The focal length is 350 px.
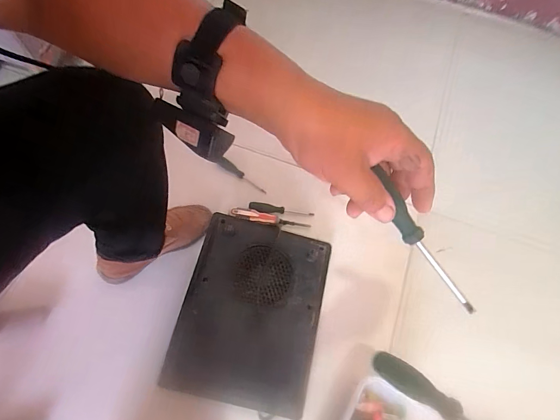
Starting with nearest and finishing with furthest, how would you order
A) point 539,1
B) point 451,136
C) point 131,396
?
point 131,396 → point 539,1 → point 451,136

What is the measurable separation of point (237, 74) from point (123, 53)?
0.096 m

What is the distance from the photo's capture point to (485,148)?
153.3 centimetres

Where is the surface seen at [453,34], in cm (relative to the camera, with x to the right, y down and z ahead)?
(62.7, -63.7, 125.8)

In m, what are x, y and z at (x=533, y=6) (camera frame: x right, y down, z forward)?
(0.796, -0.639, 1.090)

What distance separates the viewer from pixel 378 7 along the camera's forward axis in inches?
51.13

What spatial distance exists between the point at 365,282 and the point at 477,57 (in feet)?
3.499

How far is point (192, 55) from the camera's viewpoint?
253 mm

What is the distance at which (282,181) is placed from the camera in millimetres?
924

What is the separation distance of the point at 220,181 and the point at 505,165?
132.7 cm

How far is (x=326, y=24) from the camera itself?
1.443 m

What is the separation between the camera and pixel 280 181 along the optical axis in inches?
36.50

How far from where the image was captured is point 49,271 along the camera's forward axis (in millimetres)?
720

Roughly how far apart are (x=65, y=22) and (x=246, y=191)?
0.614 m

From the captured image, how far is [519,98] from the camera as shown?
1.360 m

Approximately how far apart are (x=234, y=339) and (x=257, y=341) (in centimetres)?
4.5

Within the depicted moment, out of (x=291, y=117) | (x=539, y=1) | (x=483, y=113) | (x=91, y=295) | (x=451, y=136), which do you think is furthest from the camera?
(x=451, y=136)

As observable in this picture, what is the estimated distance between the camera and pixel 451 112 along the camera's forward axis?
1.510 metres

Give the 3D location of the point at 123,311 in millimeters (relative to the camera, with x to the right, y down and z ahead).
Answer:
(-325, 210, 720)

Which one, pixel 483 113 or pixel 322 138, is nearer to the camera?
pixel 322 138

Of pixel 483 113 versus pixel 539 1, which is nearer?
pixel 539 1

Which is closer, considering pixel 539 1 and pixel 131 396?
pixel 131 396

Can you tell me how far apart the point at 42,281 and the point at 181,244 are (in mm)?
286
